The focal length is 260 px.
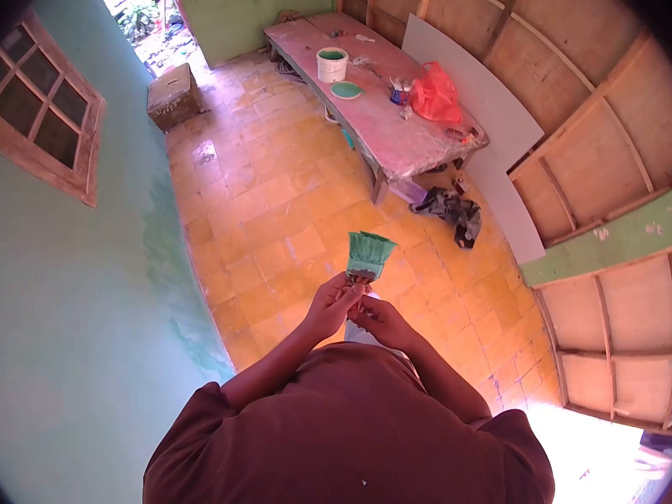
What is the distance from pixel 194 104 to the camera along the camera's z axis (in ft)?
5.385

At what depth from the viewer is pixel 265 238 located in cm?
155.5

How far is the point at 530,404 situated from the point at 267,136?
112.55 inches

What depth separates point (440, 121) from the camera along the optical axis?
1.295 metres

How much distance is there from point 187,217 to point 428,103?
1.734 metres

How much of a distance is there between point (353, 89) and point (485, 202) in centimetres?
119.9

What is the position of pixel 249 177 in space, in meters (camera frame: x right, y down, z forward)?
(-0.595, -0.523, 1.662)

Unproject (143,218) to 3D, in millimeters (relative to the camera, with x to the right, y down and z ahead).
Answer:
(-995, -189, 1056)

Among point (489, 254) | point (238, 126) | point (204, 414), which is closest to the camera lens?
point (204, 414)

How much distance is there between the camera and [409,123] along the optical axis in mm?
1292

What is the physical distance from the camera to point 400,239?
153.8cm

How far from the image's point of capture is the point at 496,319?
57.09 inches

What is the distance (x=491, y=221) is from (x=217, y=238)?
6.201ft

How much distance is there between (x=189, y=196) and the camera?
64.23 inches

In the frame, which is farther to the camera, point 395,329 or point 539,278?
point 539,278

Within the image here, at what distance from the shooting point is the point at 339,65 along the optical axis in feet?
3.982

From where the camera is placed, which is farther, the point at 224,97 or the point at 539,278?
the point at 224,97

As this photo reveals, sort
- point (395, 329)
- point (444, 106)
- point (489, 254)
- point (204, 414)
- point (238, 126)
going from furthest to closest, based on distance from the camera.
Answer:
1. point (238, 126)
2. point (489, 254)
3. point (444, 106)
4. point (395, 329)
5. point (204, 414)

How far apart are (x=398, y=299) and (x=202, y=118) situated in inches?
83.39

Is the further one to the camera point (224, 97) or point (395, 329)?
point (224, 97)

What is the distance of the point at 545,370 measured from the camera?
134.4 centimetres

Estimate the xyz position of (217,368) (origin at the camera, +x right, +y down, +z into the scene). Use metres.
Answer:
(-0.608, 0.595, 1.127)

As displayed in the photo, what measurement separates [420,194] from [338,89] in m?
0.831
